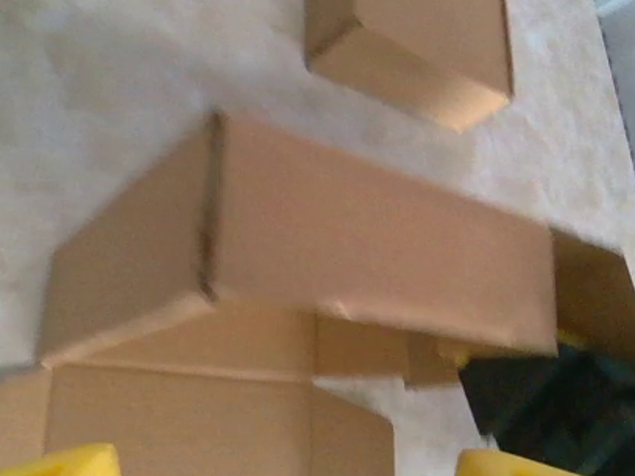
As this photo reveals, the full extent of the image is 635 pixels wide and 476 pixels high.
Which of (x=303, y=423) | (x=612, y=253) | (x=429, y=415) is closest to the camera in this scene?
(x=612, y=253)

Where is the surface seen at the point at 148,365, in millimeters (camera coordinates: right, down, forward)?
(-80, 61, 286)

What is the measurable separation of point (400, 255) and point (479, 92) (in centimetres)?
28.6

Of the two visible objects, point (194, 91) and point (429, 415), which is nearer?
point (194, 91)

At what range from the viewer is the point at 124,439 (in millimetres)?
270

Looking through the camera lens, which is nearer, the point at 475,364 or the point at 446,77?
the point at 475,364

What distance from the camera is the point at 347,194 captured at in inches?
6.98

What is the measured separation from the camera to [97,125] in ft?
0.980

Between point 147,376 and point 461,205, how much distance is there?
16.7cm

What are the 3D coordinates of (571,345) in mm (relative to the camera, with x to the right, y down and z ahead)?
(105, 45, 259)

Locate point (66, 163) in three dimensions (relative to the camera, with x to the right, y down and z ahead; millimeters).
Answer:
(-119, -35, 284)

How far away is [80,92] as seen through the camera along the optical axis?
29.7 cm

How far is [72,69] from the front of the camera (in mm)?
298

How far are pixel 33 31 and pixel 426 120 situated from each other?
279 mm

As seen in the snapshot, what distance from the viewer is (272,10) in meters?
0.393

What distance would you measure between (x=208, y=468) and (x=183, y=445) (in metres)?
0.018

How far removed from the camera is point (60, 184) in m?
0.280

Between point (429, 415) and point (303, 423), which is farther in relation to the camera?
point (429, 415)

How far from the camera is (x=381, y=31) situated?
1.223 ft

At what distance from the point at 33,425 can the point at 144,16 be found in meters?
0.217

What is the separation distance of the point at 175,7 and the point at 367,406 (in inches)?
10.06

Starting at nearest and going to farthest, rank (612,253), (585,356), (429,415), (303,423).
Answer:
1. (585,356)
2. (612,253)
3. (303,423)
4. (429,415)

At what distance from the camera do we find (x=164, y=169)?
17.7 cm
